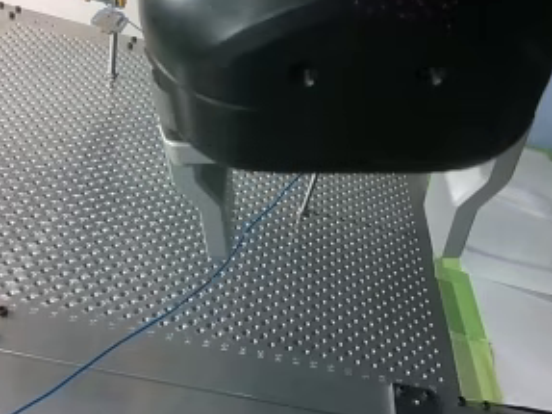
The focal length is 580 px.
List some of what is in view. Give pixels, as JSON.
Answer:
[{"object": "cable", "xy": [166, 312]}]

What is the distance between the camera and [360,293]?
0.737 m

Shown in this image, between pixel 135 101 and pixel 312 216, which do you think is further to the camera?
pixel 135 101

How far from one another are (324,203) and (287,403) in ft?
1.141

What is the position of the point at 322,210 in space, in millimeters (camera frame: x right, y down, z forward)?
(67, 6, 851)

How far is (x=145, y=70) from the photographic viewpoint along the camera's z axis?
3.393 feet

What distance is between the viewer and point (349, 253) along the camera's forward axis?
79.2 centimetres

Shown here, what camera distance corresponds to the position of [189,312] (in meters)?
0.649

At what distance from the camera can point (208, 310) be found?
659mm

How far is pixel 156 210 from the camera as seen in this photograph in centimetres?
76.6

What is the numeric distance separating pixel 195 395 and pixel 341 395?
155mm

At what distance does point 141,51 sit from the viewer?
1.084 metres

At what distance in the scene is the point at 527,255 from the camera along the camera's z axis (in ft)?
2.984

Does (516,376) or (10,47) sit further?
(10,47)

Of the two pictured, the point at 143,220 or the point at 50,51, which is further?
the point at 50,51

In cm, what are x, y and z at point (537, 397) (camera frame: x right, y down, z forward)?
(30.8, 22.5, 68.0)

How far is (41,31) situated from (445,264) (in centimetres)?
78.9

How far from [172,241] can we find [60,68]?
0.425 meters
